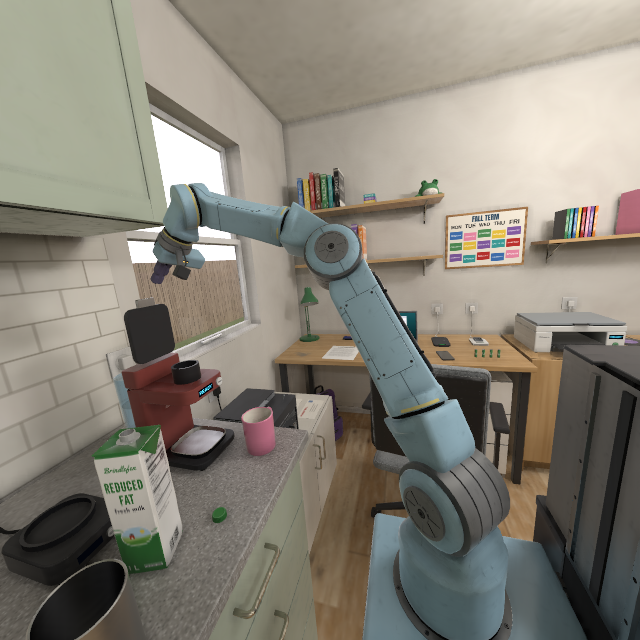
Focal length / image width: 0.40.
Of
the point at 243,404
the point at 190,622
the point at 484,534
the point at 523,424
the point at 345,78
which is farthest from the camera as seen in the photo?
the point at 345,78

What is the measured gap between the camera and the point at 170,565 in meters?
0.456

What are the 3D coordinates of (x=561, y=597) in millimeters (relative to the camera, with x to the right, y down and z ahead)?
(359, 412, 409)

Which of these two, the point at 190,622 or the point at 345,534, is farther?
the point at 345,534

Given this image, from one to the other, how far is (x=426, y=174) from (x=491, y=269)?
2.695 ft

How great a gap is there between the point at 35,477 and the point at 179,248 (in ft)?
2.238

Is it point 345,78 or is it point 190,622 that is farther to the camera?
point 345,78

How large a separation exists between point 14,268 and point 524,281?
8.255ft

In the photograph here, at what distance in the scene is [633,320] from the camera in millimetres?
1815

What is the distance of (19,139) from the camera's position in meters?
0.426

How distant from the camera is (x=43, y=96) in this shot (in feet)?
1.495

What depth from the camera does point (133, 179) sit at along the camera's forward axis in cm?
60.8

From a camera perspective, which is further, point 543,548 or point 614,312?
point 614,312

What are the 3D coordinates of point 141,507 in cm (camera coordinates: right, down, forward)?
(-27.4, 28.8, 42.2)

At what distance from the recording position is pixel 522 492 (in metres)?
1.578

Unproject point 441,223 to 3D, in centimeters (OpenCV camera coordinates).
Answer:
(88.1, -70.0, 199.5)

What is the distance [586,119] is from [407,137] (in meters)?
1.033

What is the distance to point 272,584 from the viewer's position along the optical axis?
63.8 cm

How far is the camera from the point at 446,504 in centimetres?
34.0

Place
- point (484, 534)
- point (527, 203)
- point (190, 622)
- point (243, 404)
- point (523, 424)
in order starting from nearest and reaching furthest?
point (484, 534), point (190, 622), point (243, 404), point (523, 424), point (527, 203)

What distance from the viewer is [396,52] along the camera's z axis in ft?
4.837

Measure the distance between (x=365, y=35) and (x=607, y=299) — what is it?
215.8cm

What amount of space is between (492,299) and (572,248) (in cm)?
55.4
